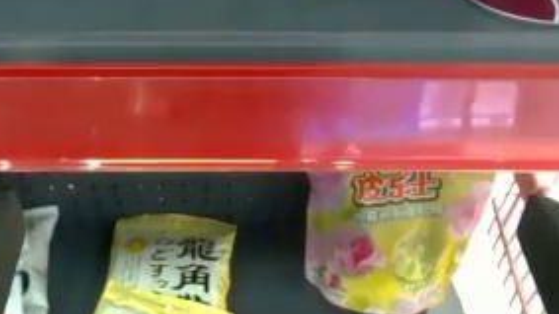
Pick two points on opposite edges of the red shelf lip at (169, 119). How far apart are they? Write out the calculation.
True size ≈ 3.7 cm
Opposite edges: (169, 68), (169, 165)
Size in the image = 165 - 68 = 97 px
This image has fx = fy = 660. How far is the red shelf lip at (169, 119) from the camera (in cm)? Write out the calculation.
Distance from the camera = focal length · true size / size in the image = 660 · 3.7 / 97 = 25.2 cm
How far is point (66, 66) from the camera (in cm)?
24.3
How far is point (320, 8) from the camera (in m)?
0.26
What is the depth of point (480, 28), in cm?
24.6
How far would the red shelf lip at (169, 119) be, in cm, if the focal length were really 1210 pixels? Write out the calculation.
Distance from the camera = focal length · true size / size in the image = 1210 · 3.7 / 97 = 46.2 cm
